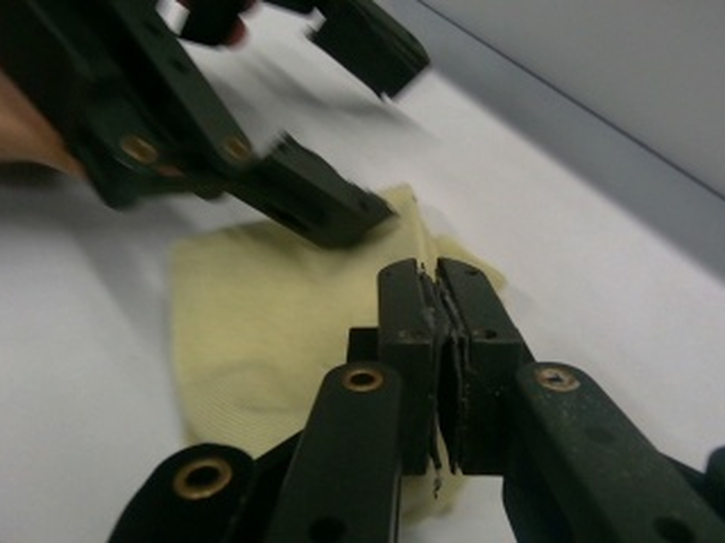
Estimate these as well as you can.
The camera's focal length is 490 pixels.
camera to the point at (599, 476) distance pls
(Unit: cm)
Somewhere near 5.1cm.

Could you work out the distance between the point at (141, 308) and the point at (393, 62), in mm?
Approximately 123mm.

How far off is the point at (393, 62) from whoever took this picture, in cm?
About 18.0cm.

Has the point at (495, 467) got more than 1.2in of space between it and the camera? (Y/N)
Y

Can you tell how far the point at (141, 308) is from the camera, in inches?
Depth: 6.5in.

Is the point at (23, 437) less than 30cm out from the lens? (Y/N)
Y

